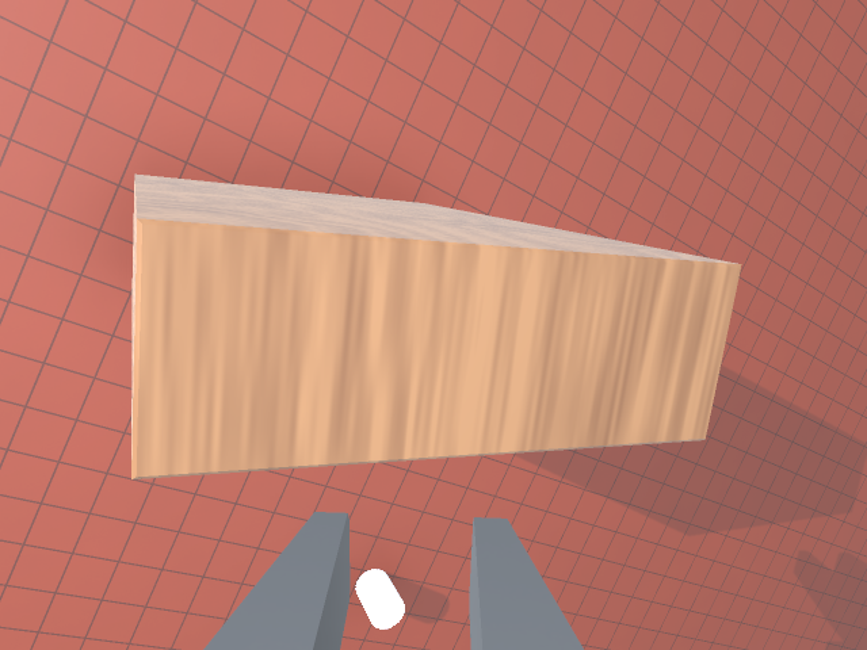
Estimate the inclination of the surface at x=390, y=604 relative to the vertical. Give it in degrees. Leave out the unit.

88

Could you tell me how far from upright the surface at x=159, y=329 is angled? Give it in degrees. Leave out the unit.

90

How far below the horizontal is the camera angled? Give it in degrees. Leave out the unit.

63

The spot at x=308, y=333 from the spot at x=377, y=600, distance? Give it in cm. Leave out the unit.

28

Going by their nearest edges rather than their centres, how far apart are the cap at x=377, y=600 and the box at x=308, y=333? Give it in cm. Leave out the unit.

16

